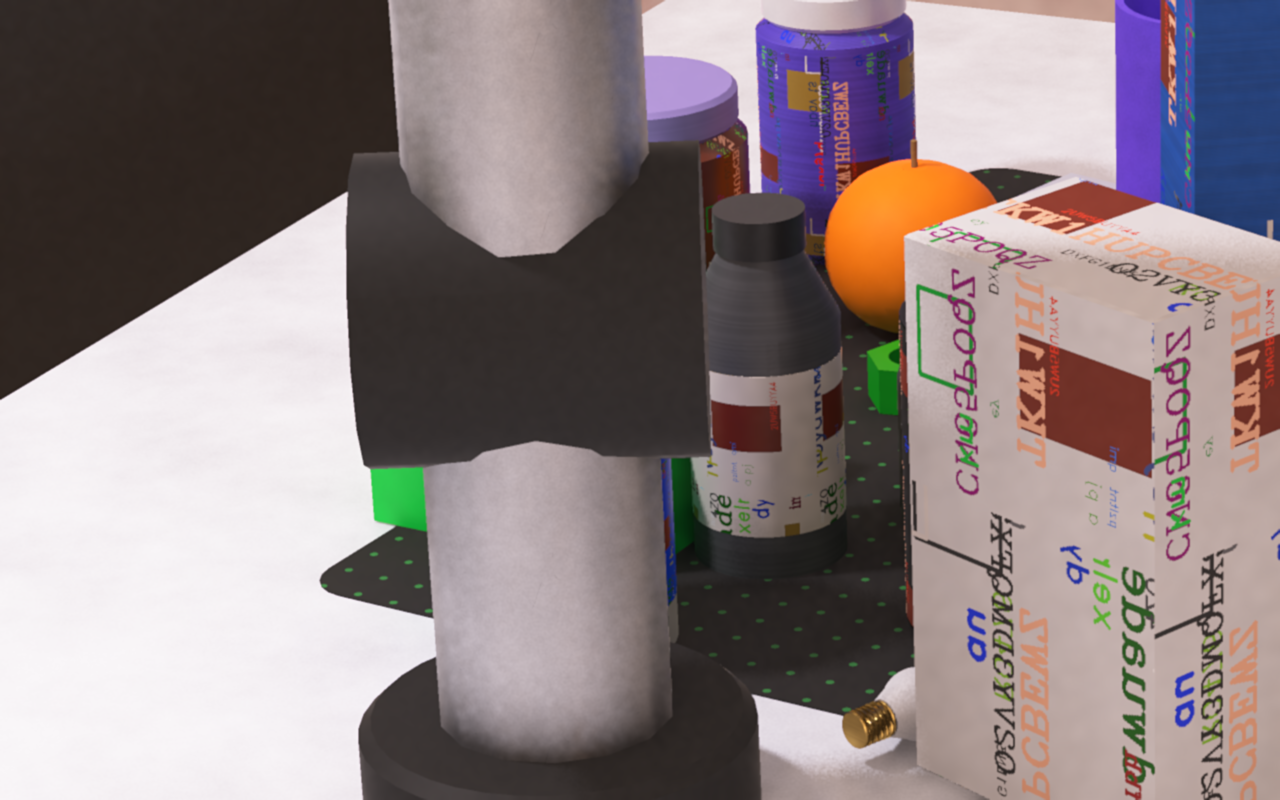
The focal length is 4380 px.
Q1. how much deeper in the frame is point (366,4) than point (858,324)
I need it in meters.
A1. 0.42

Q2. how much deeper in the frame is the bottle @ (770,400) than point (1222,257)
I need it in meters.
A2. 0.20

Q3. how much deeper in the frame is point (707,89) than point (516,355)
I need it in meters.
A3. 0.41

